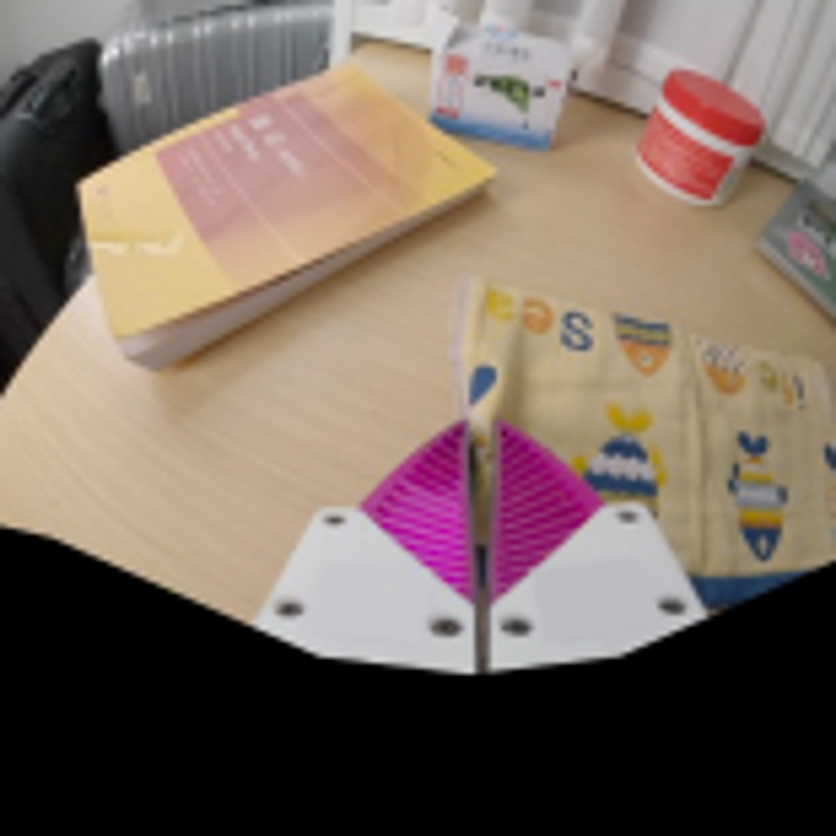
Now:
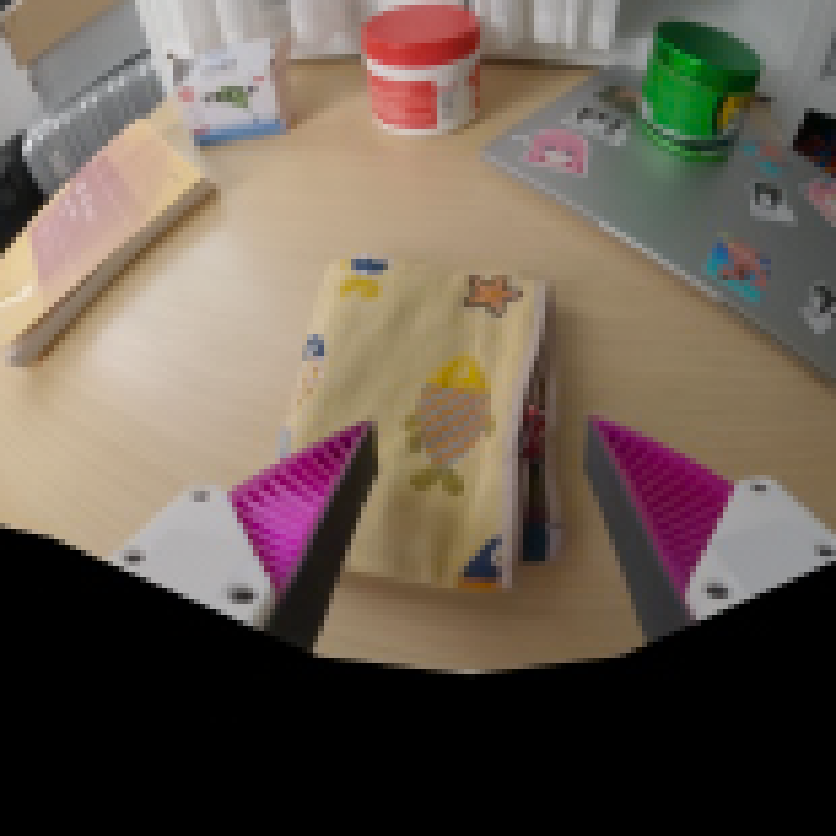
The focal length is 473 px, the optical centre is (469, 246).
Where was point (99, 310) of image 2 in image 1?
[322, 308]
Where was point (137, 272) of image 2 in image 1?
[389, 268]
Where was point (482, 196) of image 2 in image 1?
[758, 278]
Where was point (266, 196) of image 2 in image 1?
[559, 221]
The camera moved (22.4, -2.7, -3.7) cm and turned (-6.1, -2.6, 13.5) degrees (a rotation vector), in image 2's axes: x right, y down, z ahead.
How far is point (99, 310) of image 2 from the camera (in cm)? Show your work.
In image 1: (322, 308)
Lens distortion: too large to triangulate
Depth ≈ 27.3 cm
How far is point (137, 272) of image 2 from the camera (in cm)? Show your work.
In image 1: (389, 268)
Lens distortion: too large to triangulate
Depth ≈ 29.7 cm
